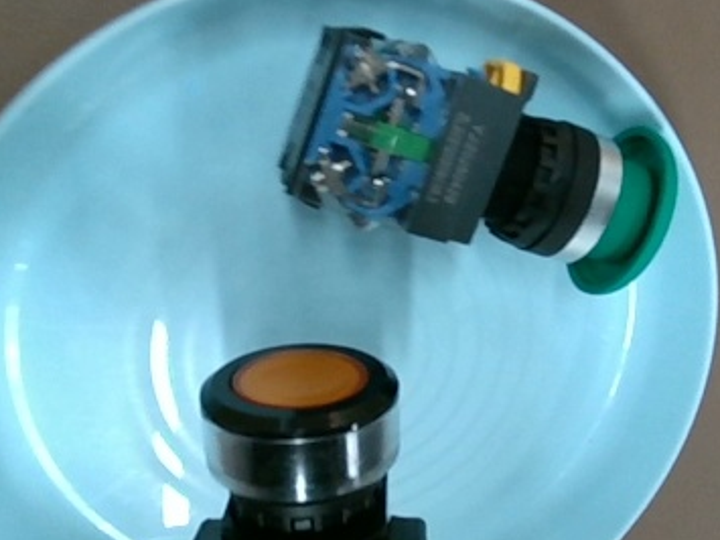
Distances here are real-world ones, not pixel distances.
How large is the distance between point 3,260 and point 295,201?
0.065 m

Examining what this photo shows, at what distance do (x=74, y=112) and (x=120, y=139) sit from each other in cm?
1.2

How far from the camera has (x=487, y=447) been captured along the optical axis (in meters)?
0.219

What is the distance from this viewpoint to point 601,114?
0.174m

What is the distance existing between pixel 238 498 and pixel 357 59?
0.272 ft

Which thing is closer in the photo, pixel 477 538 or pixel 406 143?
pixel 406 143

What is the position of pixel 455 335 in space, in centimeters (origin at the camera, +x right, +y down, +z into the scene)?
(2.5, 1.7, 20.3)

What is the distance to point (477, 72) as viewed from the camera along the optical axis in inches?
6.02

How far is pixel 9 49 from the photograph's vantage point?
16.1cm

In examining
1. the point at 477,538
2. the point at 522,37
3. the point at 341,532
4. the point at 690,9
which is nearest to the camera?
the point at 341,532

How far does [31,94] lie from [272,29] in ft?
0.164

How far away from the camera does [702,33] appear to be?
18.8cm

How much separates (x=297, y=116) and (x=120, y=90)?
0.120ft

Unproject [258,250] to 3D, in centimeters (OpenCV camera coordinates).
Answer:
(-2.4, -0.5, 18.5)

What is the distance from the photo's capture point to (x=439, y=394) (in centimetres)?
20.9

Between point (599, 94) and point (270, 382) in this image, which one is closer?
point (270, 382)

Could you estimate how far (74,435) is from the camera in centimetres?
19.2

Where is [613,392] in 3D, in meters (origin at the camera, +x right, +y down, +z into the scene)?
(0.070, 0.034, 0.216)

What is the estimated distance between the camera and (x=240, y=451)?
134 millimetres

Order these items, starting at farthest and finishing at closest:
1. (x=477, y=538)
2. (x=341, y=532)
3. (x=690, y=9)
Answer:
(x=477, y=538)
(x=690, y=9)
(x=341, y=532)

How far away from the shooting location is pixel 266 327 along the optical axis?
19.2cm

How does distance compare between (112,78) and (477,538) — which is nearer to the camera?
(112,78)
